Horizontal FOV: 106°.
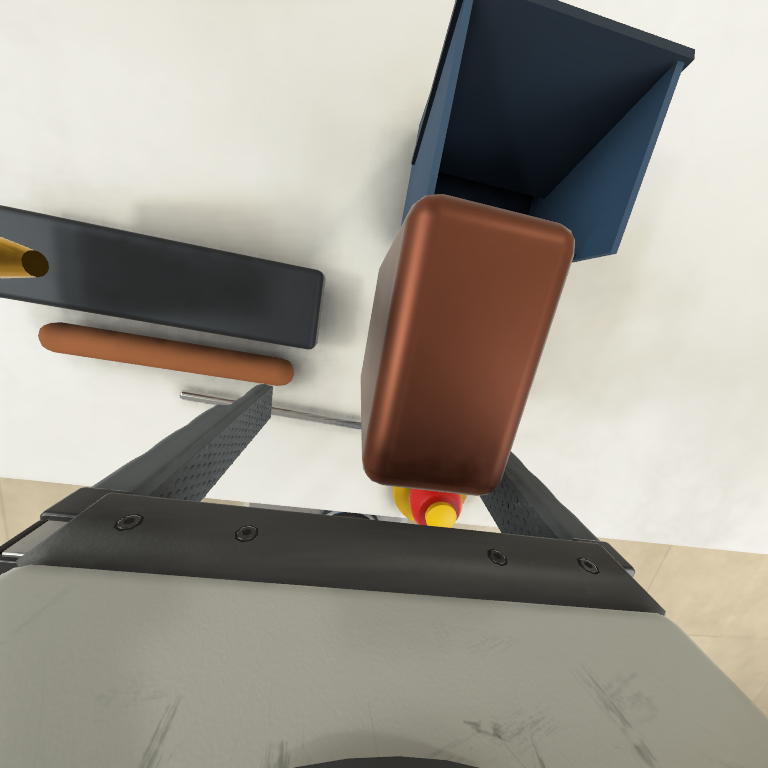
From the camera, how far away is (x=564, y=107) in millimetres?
178

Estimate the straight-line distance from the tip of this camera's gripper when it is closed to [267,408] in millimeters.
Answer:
65

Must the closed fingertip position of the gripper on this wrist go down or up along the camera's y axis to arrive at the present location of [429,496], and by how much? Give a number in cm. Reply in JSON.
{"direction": "down", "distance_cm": 9.4}

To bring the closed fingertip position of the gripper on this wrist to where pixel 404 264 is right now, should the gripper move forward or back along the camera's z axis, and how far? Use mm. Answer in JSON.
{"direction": "back", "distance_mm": 128}

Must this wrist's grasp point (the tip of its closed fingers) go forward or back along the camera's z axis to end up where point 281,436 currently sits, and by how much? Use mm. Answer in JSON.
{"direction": "forward", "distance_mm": 112}

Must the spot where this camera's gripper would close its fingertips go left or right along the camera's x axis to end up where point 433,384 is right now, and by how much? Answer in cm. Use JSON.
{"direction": "right", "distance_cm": 2.9}

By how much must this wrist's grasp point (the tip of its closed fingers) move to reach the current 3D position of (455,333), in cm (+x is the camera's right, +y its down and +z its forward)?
(3.4, -3.7, -12.5)

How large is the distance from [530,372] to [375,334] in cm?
6.4

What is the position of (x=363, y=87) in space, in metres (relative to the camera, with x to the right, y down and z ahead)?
(-0.017, -0.250, 0.243)

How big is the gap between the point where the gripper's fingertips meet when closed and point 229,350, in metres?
0.159

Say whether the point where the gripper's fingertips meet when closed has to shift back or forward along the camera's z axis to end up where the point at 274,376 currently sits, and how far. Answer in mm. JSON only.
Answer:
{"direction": "forward", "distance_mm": 66}

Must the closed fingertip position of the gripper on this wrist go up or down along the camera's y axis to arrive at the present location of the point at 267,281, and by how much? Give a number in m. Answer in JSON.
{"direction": "up", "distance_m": 0.108}

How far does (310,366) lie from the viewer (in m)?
0.301

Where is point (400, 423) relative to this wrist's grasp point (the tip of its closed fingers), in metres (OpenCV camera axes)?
(0.019, -0.010, -0.119)

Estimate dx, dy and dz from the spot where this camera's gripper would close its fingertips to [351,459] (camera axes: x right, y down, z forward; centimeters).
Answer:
(-2.3, 6.5, 12.6)

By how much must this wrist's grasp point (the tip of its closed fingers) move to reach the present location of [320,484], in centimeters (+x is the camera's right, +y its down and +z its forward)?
(-6.0, 9.5, 13.1)

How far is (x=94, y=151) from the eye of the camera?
9.43 inches

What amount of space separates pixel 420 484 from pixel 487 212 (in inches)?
3.20

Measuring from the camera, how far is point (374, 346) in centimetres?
12.1
